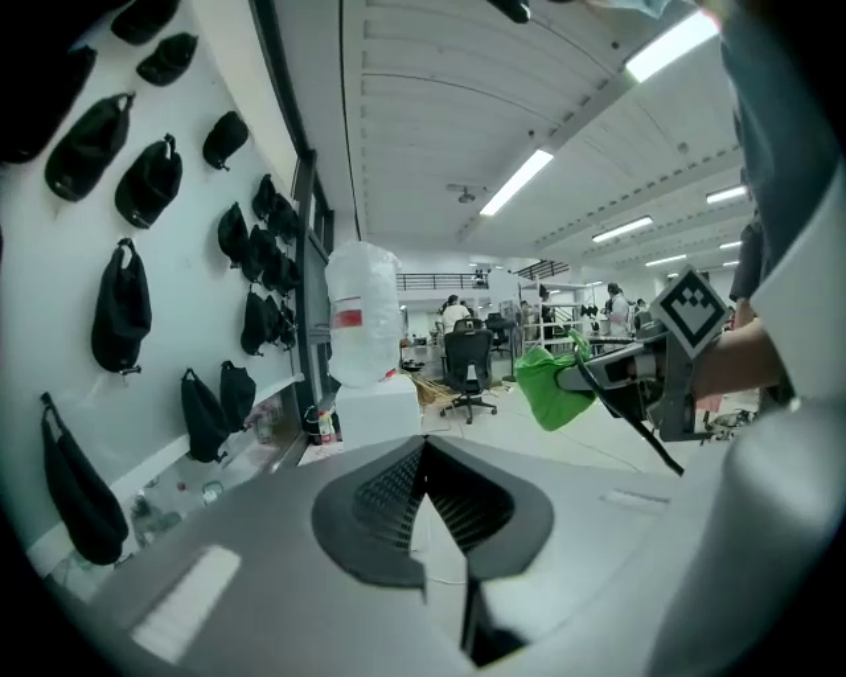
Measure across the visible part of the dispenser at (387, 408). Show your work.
Physical size: about 25.9 cm
Edge pixels: (340, 419), (418, 402)
Size in the image = sqrt((418 - 340)^2 + (419 - 402)^2) = 80 px
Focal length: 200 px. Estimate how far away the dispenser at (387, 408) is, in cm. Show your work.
Distance from the camera = focal length * physical size / size in the image = 200 * 25.9 / 80 = 64.8 cm
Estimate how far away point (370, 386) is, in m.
0.67
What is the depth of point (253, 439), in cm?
89.2
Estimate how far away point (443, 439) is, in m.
0.10
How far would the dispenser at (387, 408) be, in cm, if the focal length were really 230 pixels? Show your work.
Distance from the camera = focal length * physical size / size in the image = 230 * 25.9 / 80 = 74.5 cm
